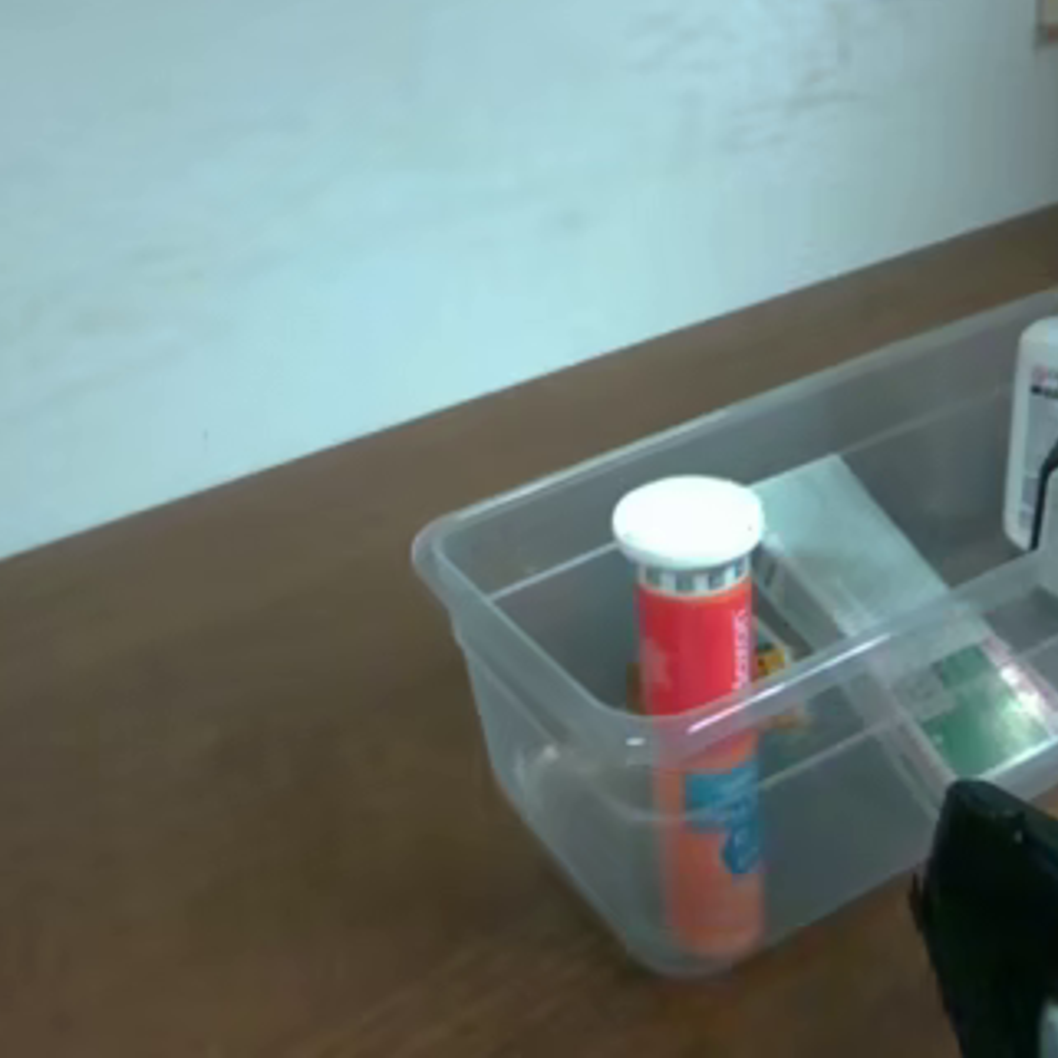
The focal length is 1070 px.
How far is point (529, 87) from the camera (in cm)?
65.6
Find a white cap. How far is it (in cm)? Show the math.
Location: (690, 519)
Opposite edges: (614, 522), (763, 522)
Span in the image = 763 - 614 = 149 px
Physical span ~ 3.3 cm
Distance = focal length * physical span / span in the image = 1070 * 3.3 / 149 = 23.7 cm
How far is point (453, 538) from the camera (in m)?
0.347
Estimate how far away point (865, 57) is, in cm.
74.9
